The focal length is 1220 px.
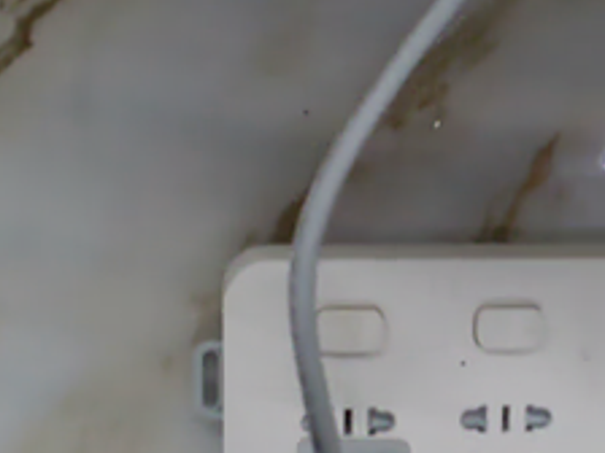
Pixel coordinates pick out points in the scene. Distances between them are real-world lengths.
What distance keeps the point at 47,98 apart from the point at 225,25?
0.172 feet

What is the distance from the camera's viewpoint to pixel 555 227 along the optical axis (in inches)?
13.77

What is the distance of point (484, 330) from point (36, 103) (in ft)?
0.446

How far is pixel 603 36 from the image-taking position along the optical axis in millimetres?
341

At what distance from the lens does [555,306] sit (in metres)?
0.322

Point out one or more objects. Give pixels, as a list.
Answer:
- white cord (411, 52)

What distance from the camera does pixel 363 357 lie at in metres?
0.321

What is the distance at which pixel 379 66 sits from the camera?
1.113ft

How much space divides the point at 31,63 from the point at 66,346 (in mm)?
79

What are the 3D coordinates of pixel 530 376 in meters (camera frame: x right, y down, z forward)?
(0.061, 0.040, 0.325)

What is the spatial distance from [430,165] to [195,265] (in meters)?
0.072

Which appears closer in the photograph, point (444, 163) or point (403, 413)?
point (403, 413)

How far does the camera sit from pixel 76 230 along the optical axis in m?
0.342

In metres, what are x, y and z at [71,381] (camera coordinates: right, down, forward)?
(-0.065, 0.044, 0.349)

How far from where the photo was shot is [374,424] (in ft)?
1.063

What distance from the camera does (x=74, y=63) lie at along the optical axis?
33.5cm

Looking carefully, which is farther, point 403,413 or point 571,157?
point 571,157
